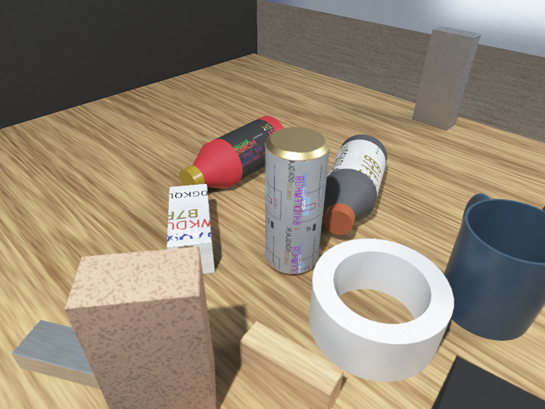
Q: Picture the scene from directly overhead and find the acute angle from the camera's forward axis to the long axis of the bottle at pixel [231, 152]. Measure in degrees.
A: 40 deg
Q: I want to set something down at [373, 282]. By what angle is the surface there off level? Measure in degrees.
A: 90 deg
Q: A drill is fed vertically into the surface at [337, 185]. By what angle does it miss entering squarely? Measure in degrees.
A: 40 deg
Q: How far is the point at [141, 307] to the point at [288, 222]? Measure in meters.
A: 0.168 metres
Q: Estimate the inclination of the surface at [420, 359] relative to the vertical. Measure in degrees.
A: 0 deg
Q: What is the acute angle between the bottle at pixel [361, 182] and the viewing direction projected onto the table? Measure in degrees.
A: 20 deg
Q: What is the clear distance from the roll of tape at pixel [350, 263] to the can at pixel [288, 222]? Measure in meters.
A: 0.022 metres
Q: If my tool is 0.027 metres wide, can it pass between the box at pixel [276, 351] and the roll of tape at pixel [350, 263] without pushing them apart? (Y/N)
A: N
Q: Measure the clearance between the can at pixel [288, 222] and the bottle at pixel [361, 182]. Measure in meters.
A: 0.014 metres
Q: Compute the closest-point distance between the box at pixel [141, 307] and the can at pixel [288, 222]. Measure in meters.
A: 0.110 metres
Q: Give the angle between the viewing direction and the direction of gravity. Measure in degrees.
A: 53 deg
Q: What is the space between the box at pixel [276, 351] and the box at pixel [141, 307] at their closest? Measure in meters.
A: 0.020 metres
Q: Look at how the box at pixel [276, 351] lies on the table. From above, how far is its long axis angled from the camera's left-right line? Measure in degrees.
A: 34 deg
